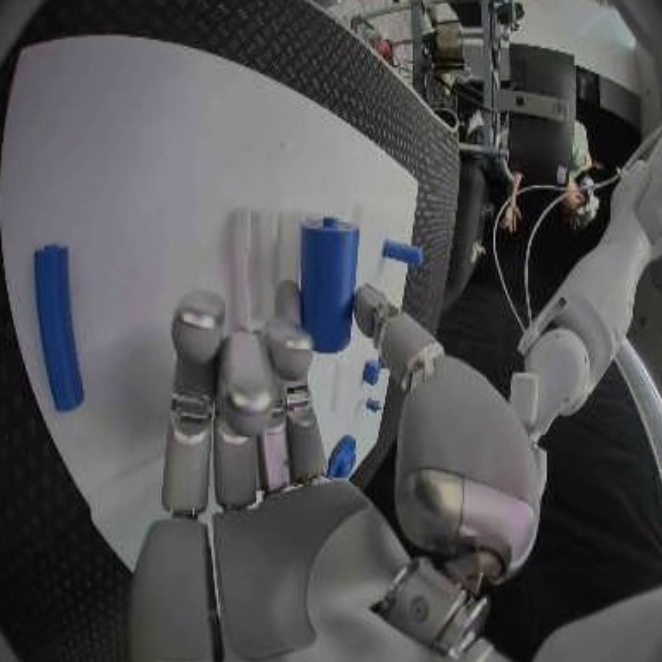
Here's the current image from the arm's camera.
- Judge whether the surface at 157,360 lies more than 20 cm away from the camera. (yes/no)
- No.
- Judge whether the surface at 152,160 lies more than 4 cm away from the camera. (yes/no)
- Yes.
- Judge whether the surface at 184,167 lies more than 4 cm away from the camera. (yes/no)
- Yes.
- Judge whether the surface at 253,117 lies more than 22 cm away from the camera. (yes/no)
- No.
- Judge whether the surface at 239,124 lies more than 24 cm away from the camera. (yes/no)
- No.
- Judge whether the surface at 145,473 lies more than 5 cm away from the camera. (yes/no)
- Yes.
